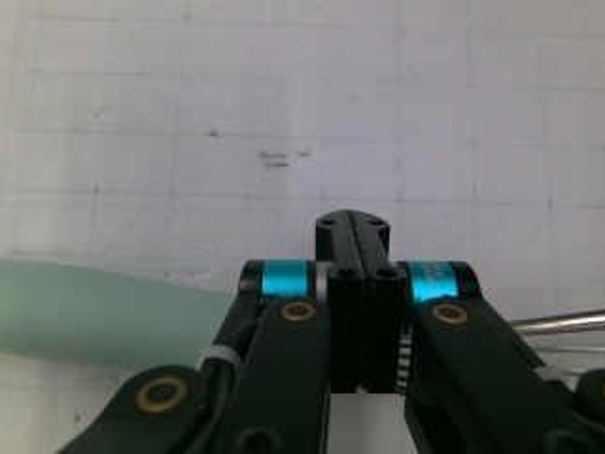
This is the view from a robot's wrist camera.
<question>Which is nearest the camera out of the mint-green handle at column 69, row 307 and pixel column 106, row 148?</question>
<answer>the mint-green handle at column 69, row 307</answer>
<question>Calculate the distance from pixel column 534, row 103 to pixel column 55, row 29.</question>
<answer>16.0 cm</answer>
<question>Estimate the true distance between the mint-green handle at column 69, row 307 and pixel column 106, row 148.</question>
<answer>5.1 cm</answer>
<question>What is the distance between the camera and pixel column 363, row 129?</question>
<answer>13.2 cm</answer>
<question>Range to pixel column 157, row 142?</question>
<answer>13.1 cm</answer>
<question>What's the straight distance from pixel column 360, row 148 over to pixel column 363, row 129?</question>
<answer>0.6 cm</answer>
